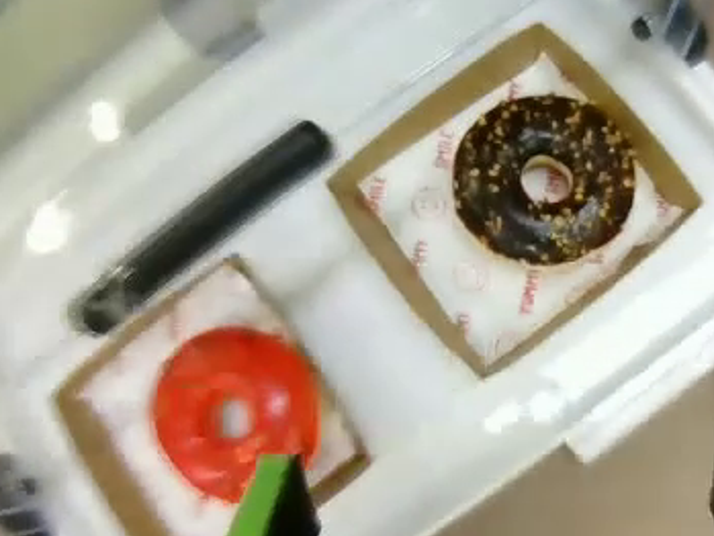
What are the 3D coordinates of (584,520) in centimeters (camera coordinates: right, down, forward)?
(11.5, 13.3, 35.8)

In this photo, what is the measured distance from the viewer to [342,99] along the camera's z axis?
0.416 meters

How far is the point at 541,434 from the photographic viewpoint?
0.362 meters

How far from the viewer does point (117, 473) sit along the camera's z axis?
15.91 inches

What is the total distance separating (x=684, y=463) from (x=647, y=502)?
2.8 cm

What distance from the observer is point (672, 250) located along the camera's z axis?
0.363m

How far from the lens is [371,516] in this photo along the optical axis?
37.9cm

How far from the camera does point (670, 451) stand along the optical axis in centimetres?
35.3

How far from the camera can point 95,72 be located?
39.3 centimetres

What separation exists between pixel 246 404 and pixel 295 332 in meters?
0.050

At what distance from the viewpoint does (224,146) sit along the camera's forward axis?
0.429 m

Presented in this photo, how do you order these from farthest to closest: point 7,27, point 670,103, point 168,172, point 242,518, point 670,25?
1. point 7,27
2. point 168,172
3. point 670,103
4. point 670,25
5. point 242,518

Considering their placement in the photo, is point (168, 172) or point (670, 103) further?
point (168, 172)

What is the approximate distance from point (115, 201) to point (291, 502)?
0.340 metres

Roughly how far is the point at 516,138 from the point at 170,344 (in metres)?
0.216

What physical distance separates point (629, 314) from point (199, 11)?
0.282 meters

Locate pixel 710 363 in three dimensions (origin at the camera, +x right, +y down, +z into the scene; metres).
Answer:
(0.173, 0.049, 0.334)

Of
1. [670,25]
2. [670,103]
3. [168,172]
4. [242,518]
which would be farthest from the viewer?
[168,172]

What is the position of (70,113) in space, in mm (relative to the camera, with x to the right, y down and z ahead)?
(-168, -87, 403)

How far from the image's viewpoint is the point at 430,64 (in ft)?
1.329

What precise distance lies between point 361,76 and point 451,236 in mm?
108

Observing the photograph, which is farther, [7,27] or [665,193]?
[7,27]

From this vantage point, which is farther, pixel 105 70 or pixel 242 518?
pixel 105 70
